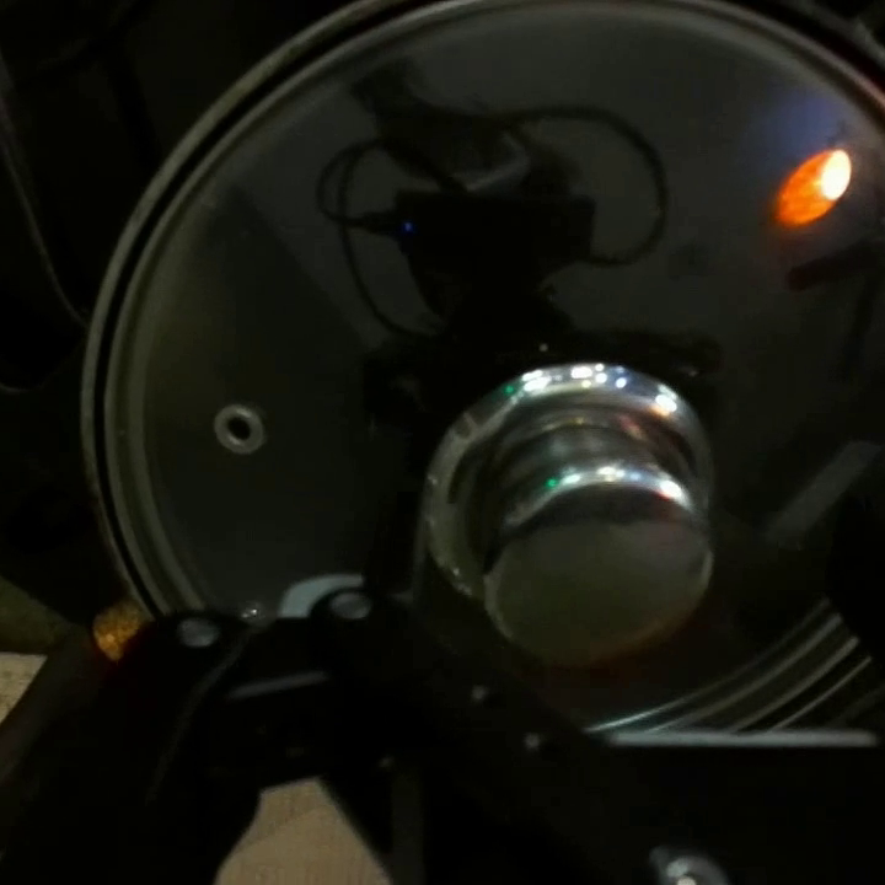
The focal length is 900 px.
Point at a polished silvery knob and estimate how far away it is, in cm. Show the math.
Pixel: (569, 465)
Endpoints: (561, 366), (576, 664)
Apparent size = sqrt((576 - 561)^2 + (664 - 366)^2) = 298 px
Physical size ≈ 5.9 cm
Depth = focal length * physical size / apparent size = 900 * 5.9 / 298 = 17.8 cm
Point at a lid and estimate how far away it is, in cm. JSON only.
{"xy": [498, 188], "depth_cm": 17.4}
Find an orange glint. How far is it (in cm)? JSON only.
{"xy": [815, 186], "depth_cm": 17.5}
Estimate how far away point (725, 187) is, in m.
0.175
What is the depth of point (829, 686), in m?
0.231
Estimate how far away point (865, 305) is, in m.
0.187
